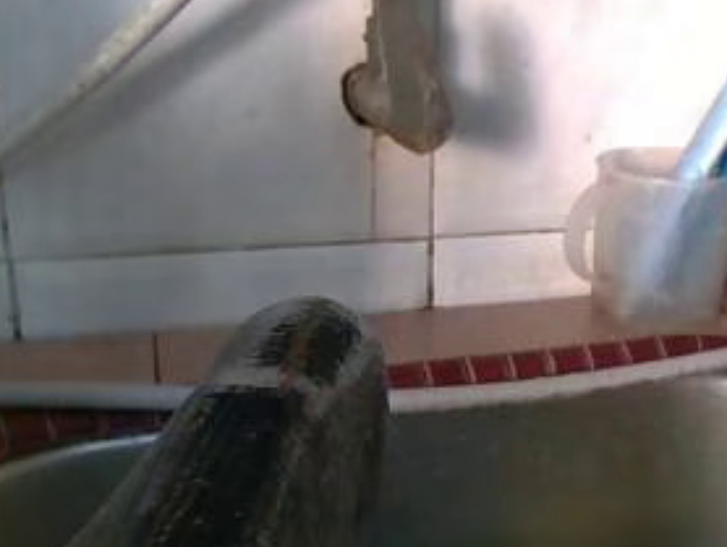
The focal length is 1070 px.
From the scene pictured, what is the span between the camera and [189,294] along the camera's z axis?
1.656ft

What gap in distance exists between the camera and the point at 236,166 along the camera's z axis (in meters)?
0.490

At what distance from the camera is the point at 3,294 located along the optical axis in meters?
0.486

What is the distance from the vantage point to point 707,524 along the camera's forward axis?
1.617ft

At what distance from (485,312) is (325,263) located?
3.27 inches

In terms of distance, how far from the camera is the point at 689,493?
19.25 inches

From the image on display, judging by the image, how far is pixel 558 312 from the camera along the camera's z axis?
0.526m

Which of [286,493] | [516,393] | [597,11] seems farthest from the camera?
[597,11]

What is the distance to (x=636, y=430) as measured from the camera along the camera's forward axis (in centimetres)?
47.7

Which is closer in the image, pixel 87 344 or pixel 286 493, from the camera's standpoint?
pixel 286 493

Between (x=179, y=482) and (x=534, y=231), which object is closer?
(x=179, y=482)

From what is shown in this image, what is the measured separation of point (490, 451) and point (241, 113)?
186mm

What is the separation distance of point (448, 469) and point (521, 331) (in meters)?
0.085

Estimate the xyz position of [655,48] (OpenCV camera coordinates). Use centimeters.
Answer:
(14.7, -11.4, 51.9)

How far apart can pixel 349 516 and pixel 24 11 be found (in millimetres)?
405

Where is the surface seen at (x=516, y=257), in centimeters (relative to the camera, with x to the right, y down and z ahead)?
(7.8, -0.8, 53.8)

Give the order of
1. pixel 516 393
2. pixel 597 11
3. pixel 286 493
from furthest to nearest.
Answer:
pixel 597 11 > pixel 516 393 > pixel 286 493

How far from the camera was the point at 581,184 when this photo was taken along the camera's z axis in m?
0.533

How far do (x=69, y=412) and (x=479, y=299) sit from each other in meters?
0.205

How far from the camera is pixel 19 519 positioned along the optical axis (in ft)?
1.339

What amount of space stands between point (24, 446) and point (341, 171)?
181 millimetres

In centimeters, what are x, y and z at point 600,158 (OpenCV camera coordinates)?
(11.6, -5.7, 50.8)
